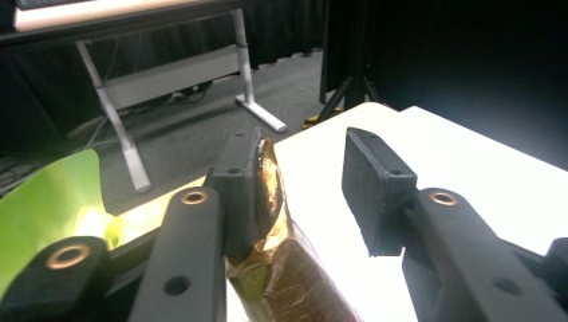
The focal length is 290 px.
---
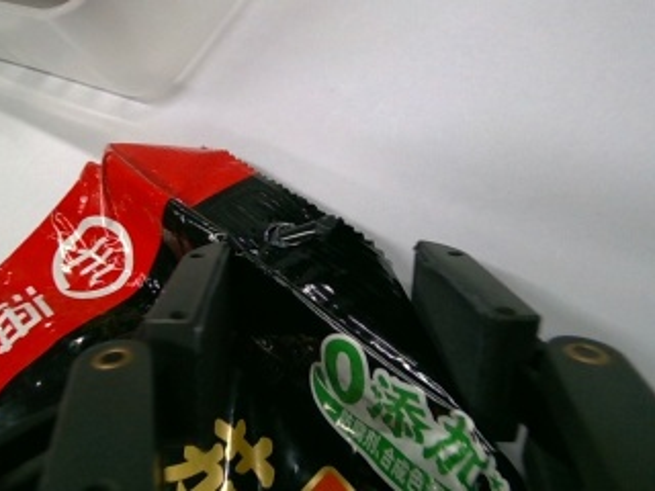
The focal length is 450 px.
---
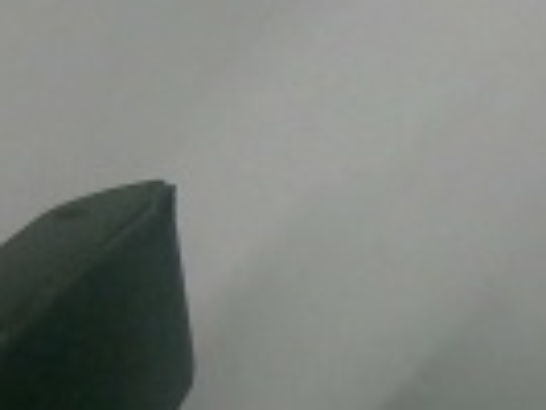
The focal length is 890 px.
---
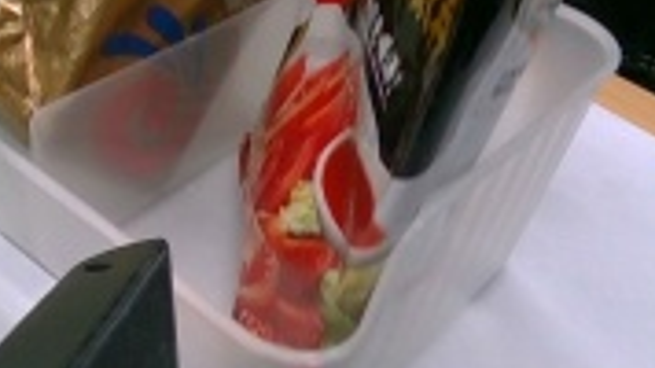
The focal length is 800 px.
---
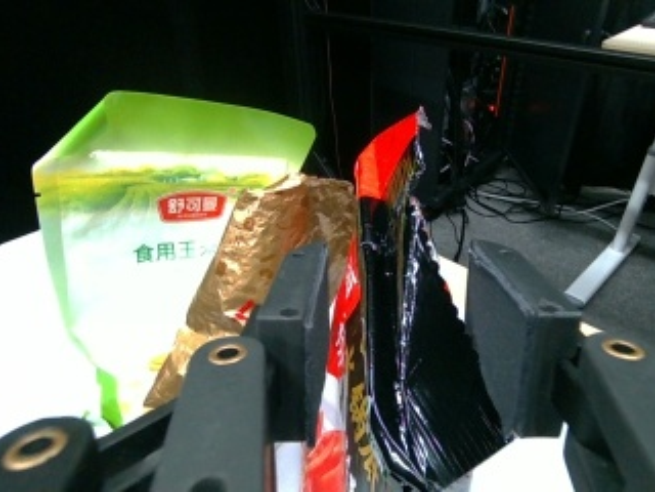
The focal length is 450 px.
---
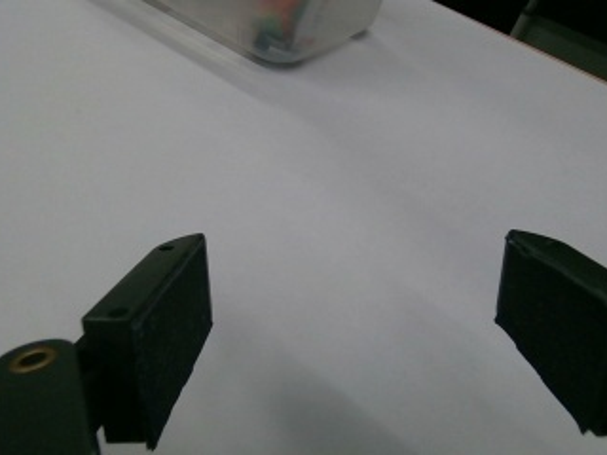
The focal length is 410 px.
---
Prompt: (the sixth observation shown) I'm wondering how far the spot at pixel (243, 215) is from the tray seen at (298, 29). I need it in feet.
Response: 0.4

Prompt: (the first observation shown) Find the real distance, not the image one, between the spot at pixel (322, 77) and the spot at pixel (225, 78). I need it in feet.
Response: 3.5

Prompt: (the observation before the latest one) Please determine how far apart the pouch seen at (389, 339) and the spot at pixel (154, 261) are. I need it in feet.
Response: 0.7

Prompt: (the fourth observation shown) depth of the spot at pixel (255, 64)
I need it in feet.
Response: 1.0

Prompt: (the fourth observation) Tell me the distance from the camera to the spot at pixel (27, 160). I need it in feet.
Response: 0.8

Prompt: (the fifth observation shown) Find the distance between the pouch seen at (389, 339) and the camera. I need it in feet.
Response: 0.4

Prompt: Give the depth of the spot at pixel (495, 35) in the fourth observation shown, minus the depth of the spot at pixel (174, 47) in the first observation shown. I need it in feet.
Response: -5.2

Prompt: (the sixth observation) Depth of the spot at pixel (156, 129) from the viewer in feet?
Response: 0.7

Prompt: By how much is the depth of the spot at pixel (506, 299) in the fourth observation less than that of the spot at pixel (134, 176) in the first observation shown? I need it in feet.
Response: 3.6

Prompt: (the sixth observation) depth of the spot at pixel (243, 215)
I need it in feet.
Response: 0.6

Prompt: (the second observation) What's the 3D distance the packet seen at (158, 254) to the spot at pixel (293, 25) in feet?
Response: 0.4

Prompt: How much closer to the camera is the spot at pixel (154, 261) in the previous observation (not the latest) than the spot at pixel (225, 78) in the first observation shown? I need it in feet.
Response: 6.5

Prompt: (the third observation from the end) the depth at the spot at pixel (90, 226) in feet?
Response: 0.7

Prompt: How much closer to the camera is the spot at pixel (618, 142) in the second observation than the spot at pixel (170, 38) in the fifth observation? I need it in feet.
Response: 3.3

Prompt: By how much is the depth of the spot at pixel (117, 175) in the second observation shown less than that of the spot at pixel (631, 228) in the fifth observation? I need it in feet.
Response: 4.2

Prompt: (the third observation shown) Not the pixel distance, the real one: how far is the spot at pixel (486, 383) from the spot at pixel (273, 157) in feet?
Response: 0.2

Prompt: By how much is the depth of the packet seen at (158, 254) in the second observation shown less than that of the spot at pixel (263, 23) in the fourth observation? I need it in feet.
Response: 0.6

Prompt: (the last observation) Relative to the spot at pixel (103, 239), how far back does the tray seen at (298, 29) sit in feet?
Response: 0.3

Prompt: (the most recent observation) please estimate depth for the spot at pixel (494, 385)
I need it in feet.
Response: 0.5

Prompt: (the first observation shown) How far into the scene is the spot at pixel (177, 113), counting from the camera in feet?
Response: 6.2

